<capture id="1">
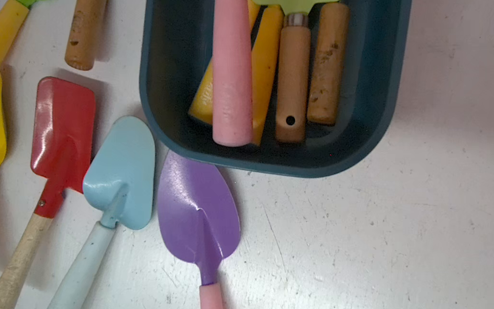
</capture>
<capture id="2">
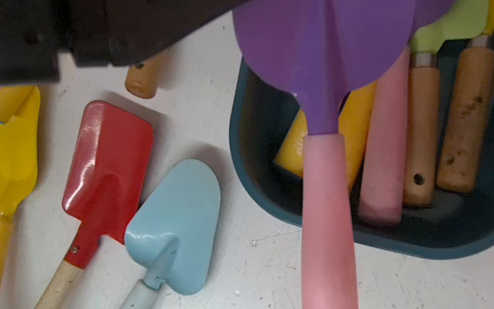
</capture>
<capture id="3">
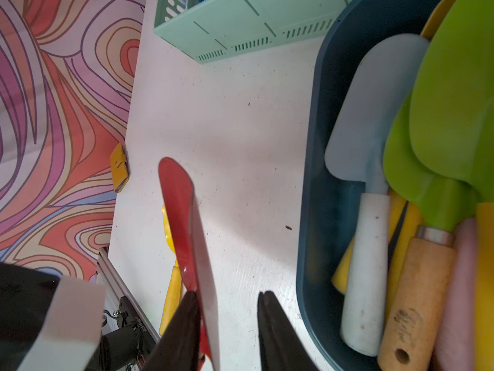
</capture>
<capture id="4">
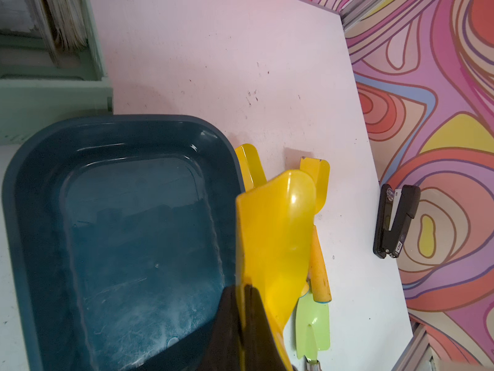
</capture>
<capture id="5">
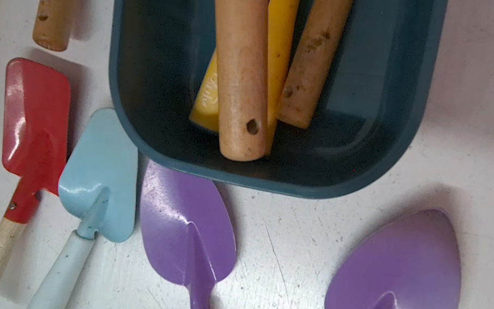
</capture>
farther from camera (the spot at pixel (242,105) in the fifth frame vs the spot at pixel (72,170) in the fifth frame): the spot at pixel (72,170) in the fifth frame
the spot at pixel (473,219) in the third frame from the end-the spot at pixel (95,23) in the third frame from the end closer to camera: the spot at pixel (473,219) in the third frame from the end
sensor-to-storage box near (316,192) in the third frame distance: 16.6 centimetres
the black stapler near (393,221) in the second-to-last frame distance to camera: 43.8 centimetres
